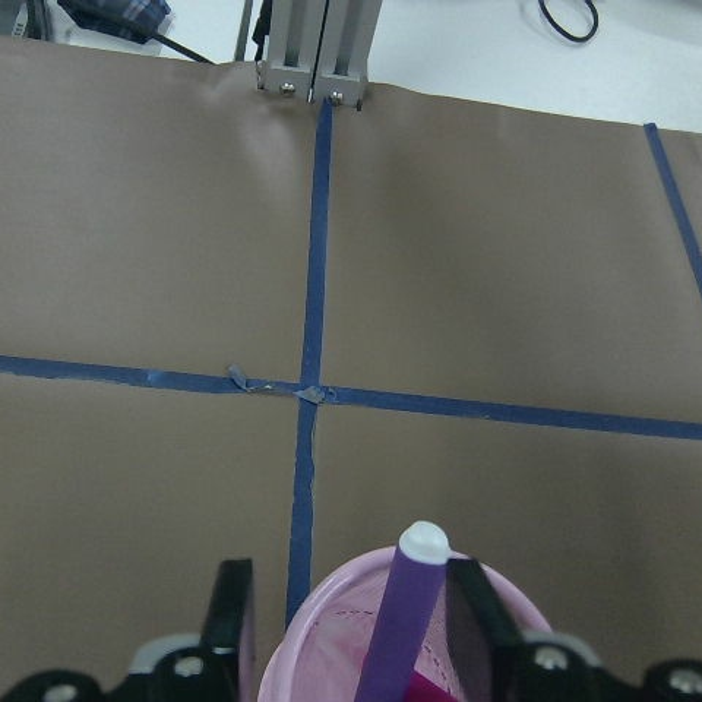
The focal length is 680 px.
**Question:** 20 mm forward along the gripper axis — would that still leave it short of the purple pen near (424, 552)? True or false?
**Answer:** true

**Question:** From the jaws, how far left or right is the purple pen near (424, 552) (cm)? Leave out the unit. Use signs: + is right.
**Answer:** 2.4

